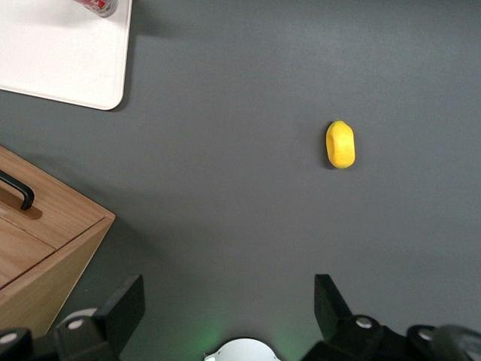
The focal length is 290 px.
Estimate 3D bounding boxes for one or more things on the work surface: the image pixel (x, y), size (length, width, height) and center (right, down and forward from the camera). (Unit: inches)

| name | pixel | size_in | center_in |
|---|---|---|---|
| yellow toy | [340, 137] | [3.2, 1.7, 2.0] | [6.9, -2.6, 20.4] |

